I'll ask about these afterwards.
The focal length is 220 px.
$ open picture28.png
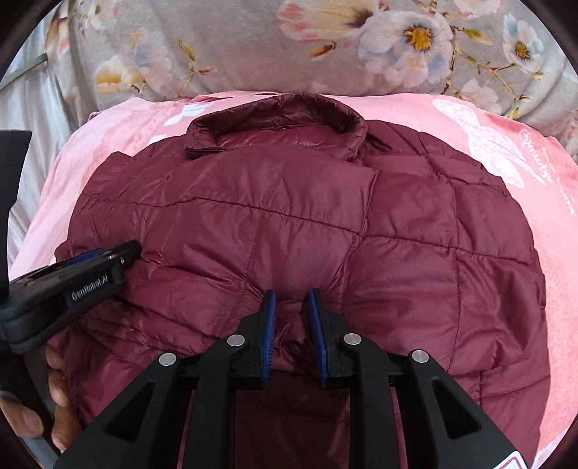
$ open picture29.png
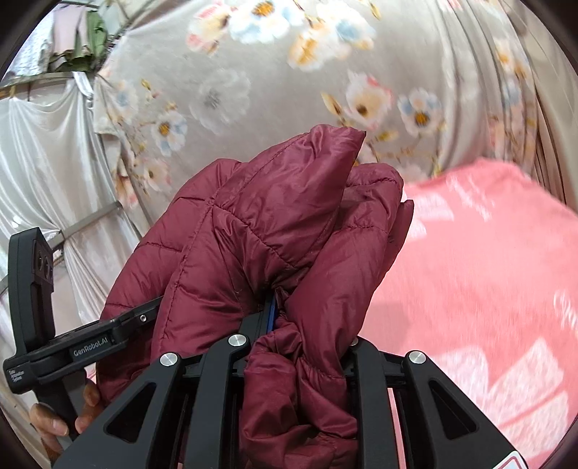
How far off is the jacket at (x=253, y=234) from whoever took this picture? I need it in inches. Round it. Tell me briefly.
Close to 4 in.
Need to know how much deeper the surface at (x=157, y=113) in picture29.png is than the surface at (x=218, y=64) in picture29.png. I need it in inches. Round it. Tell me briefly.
The surface at (x=157, y=113) in picture29.png is 4 in farther back.
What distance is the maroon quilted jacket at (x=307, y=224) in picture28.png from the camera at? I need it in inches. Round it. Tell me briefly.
5 in or so.
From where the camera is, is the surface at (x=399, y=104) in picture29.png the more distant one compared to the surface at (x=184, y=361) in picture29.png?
yes
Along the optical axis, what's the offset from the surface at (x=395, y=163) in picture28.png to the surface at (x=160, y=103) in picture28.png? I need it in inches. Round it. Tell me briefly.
The surface at (x=160, y=103) in picture28.png is 11 in farther back.
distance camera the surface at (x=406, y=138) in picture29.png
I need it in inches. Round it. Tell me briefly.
Around 24 in.
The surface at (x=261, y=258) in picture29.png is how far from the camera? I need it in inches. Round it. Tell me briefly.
About 4 in.
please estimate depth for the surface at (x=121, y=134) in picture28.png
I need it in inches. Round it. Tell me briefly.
It's roughly 13 in from the lens.
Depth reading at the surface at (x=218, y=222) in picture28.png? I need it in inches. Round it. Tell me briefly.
I'd say 6 in.
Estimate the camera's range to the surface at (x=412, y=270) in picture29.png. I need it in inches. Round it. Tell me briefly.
Around 16 in.
